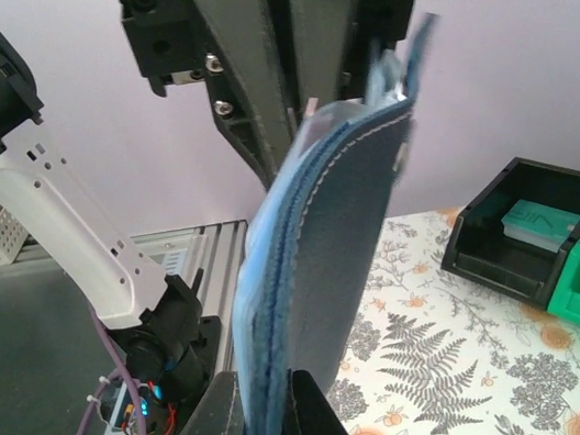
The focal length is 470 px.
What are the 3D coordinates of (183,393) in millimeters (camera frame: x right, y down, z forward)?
(-115, 190, 498)

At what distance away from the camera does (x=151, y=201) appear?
766mm

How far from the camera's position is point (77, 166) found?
0.73m

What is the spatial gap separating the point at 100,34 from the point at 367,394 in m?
0.55

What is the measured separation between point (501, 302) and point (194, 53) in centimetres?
49.6

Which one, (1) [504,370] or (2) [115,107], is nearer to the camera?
(1) [504,370]

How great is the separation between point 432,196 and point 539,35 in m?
0.25

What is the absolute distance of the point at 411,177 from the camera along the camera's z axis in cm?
72.3

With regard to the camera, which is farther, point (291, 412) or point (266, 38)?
point (266, 38)

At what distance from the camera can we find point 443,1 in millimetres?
575

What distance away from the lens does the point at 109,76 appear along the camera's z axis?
0.64m

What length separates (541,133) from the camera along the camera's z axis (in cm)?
67.7

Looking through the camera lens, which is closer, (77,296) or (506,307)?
(506,307)

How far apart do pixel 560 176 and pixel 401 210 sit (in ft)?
0.75

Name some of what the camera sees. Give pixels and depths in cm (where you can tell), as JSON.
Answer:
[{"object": "holder", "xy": [320, 257]}, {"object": "black bin", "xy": [528, 224], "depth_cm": 61.2}]

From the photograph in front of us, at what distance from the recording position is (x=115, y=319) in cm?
41.9

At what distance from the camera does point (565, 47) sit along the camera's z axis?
60.6 cm

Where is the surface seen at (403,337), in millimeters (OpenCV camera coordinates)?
(127, 136, 537)
